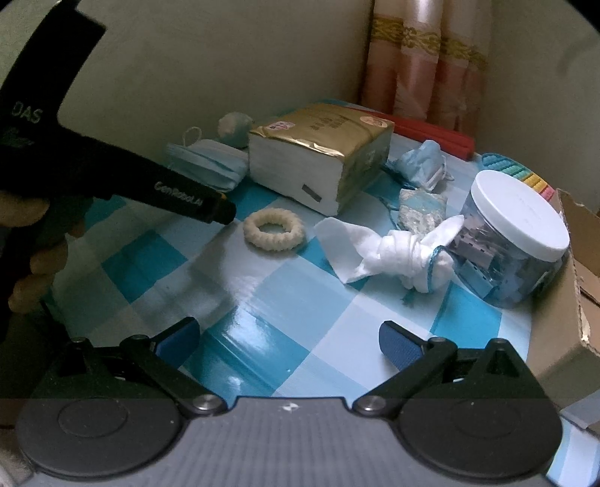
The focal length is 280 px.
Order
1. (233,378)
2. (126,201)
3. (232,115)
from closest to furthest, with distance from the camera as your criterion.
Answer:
(233,378) < (126,201) < (232,115)

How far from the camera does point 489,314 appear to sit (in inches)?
6.74

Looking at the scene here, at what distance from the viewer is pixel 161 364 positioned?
77 millimetres

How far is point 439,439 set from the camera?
0.04 m

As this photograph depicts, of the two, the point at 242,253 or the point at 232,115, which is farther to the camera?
the point at 232,115

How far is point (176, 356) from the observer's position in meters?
0.11

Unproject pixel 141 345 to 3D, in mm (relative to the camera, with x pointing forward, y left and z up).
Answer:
(87, 55, -32)

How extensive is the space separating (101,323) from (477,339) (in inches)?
10.07

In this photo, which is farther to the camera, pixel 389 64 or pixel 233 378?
pixel 389 64

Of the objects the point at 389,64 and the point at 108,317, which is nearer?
the point at 108,317

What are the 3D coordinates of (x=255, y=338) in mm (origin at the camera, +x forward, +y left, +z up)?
(157, 21, -47)

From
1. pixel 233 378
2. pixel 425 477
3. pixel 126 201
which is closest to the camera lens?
pixel 425 477

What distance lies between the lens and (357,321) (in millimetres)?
168

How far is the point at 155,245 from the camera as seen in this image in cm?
20.4

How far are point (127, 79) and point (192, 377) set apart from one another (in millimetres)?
282

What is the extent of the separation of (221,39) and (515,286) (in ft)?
1.31

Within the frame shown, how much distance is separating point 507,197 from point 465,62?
514mm

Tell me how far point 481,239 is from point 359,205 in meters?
0.12

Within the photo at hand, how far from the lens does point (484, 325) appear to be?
164 mm

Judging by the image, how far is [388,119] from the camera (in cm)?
40.1

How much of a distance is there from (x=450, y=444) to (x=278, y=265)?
16.5cm

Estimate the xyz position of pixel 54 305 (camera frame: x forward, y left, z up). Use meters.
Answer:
(0.155, 0.183, -0.038)

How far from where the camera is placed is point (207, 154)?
0.807ft
